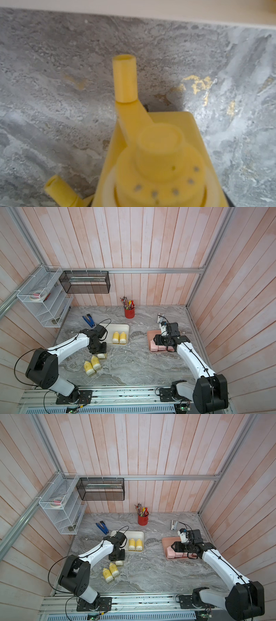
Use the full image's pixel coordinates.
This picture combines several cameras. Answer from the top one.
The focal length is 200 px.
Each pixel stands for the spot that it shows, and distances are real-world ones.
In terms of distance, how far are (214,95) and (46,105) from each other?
0.108 metres

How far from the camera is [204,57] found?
11.7 centimetres

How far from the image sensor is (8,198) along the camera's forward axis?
172 mm

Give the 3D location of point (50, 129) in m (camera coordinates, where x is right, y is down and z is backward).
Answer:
(-0.057, 0.016, -0.143)

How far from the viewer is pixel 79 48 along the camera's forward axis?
117 millimetres

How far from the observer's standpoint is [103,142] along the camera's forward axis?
0.480ft

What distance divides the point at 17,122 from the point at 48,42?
0.057 m

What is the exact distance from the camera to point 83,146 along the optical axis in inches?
5.83

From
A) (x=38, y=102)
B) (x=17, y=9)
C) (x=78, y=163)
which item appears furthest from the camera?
(x=78, y=163)

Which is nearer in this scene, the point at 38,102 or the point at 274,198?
the point at 38,102

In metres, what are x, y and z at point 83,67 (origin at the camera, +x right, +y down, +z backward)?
(-0.032, -0.021, -0.122)

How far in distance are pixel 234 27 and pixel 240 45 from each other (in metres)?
0.011

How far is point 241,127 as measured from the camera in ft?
0.454

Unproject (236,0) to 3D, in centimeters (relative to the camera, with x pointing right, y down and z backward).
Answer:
(5.3, -5.2, -9.8)

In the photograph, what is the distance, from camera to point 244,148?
147mm

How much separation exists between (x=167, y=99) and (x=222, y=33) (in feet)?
0.168

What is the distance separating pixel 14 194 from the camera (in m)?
0.170

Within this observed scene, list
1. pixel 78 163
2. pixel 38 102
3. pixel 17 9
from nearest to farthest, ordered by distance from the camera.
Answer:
pixel 17 9 → pixel 38 102 → pixel 78 163

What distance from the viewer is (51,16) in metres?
0.110

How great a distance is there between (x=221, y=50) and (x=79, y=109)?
0.097m

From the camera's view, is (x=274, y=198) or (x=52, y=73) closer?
(x=52, y=73)

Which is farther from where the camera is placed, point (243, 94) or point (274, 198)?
point (274, 198)
